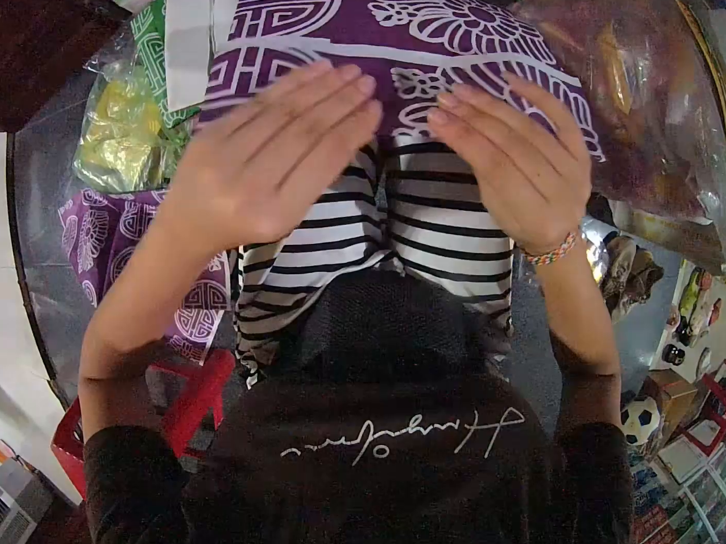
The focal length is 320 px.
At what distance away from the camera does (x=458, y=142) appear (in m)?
0.16

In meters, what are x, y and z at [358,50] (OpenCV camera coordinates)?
(0.000, -0.147, 0.175)

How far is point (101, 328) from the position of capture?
18.8 centimetres

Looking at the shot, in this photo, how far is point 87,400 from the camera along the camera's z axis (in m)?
0.18

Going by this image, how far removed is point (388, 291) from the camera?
0.33 metres

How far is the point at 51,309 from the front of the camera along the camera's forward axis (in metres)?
0.72

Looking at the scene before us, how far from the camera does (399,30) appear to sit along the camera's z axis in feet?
0.61

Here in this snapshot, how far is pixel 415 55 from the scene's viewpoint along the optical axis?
181 mm

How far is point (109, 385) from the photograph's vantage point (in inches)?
7.47

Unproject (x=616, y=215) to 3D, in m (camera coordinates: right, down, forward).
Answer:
(0.733, -0.157, 0.689)

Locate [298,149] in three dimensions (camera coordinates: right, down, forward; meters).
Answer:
(-0.029, -0.056, 0.137)

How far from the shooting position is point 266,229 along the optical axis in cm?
13.9

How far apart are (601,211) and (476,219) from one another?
75.3 centimetres
